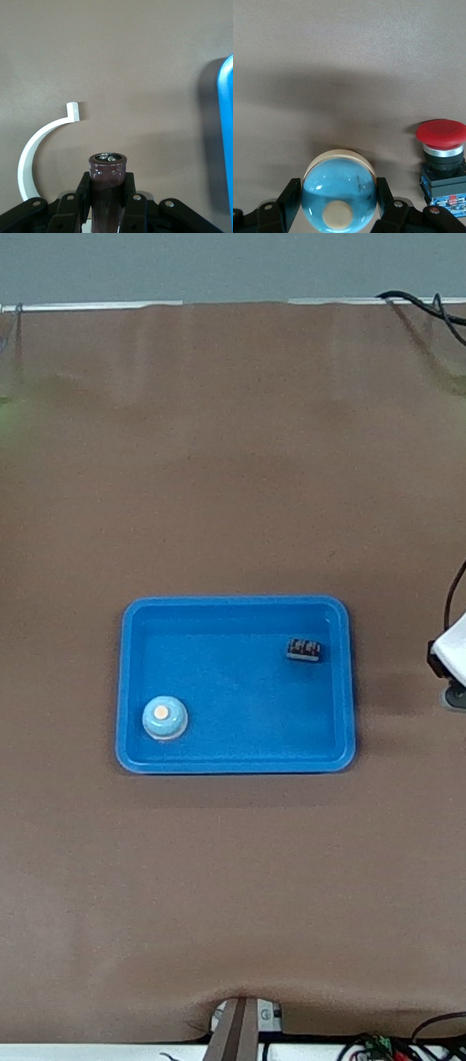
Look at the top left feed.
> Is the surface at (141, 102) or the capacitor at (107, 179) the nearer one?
The capacitor at (107, 179) is closer.
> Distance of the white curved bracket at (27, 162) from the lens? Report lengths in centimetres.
Estimated at 25 cm.
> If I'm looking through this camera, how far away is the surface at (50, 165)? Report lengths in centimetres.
I'd say 27 cm.
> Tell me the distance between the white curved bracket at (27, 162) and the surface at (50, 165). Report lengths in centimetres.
Just about 3 cm.
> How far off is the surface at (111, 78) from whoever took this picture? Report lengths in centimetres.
About 25 cm.
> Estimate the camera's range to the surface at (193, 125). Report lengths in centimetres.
The camera is 26 cm from the surface at (193, 125).
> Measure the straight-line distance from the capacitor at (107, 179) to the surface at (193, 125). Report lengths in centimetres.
It comes to 17 cm.
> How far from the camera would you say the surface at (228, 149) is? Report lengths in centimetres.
That's 23 cm.
